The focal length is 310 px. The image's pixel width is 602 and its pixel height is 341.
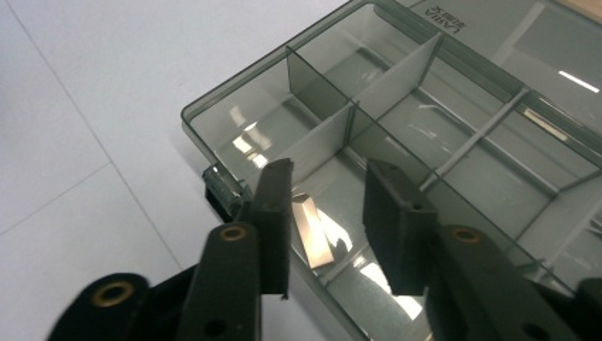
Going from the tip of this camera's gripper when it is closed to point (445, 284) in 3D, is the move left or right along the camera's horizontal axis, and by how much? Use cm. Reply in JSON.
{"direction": "right", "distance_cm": 2.0}

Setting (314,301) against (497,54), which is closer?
(314,301)

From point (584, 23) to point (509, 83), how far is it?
0.130 metres

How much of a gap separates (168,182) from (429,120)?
15.5 cm

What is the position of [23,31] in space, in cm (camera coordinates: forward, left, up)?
(22.6, 20.4, 10.2)

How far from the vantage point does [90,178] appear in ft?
0.578

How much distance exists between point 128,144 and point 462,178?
19.3 centimetres

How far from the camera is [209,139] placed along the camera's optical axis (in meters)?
0.168

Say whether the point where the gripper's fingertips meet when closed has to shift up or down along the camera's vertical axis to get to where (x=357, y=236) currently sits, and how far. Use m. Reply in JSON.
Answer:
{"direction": "down", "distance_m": 0.027}

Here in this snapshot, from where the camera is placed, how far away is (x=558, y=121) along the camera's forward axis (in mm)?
137

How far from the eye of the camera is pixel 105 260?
0.514ft

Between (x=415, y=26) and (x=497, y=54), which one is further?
(x=497, y=54)

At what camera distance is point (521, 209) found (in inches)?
6.25

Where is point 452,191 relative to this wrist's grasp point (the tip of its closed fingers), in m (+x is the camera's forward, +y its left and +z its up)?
(0.010, -0.051, -0.002)

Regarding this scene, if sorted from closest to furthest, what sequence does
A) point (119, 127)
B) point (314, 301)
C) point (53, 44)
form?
point (314, 301)
point (119, 127)
point (53, 44)

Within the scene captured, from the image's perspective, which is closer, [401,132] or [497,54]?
[401,132]

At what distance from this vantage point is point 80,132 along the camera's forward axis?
189 mm

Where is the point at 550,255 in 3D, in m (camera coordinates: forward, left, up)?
(0.098, -0.080, -0.027)

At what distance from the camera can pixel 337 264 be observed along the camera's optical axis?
151 millimetres

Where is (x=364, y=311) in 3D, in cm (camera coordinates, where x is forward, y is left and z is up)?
(14.3, -3.0, -6.6)

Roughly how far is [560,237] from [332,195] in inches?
3.76

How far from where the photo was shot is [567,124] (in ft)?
0.443

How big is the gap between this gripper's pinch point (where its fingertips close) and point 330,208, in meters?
0.052

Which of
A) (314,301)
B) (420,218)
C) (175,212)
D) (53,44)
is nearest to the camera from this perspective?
(420,218)

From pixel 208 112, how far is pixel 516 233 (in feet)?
0.543

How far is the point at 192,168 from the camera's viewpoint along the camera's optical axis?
0.577ft

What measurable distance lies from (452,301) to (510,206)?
130 millimetres
